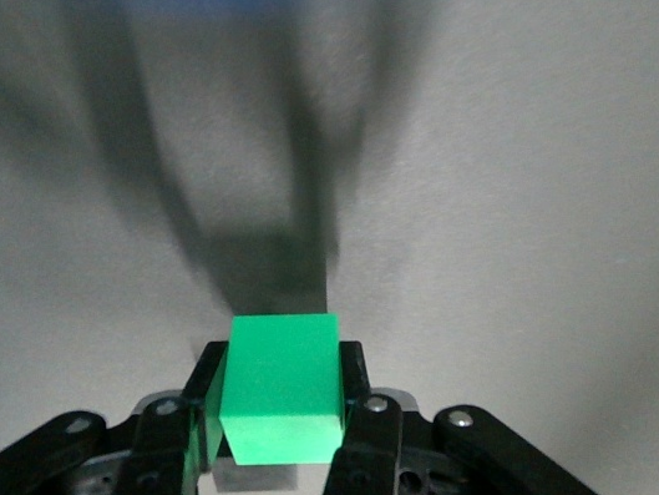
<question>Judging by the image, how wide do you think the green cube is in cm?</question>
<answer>3.4 centimetres</answer>
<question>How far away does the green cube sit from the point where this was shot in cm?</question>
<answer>13.6 centimetres</answer>
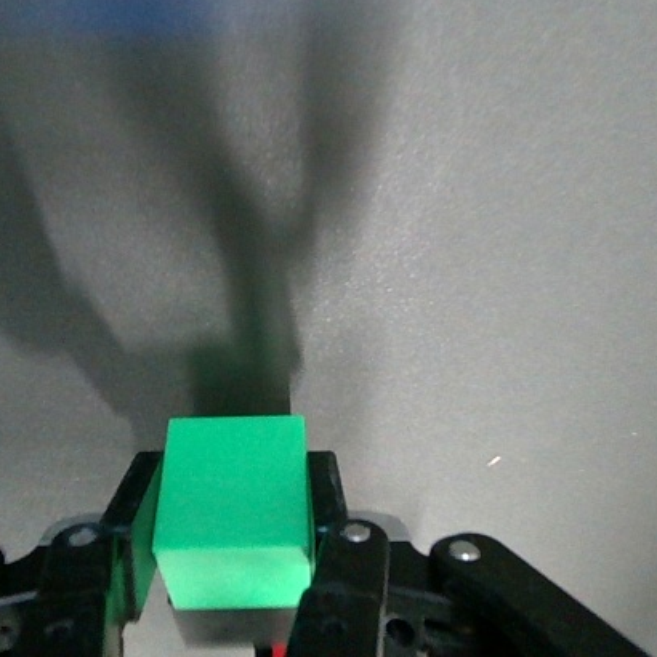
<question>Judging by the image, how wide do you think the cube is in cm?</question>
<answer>3.4 centimetres</answer>
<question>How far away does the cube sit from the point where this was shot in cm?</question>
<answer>13.5 centimetres</answer>
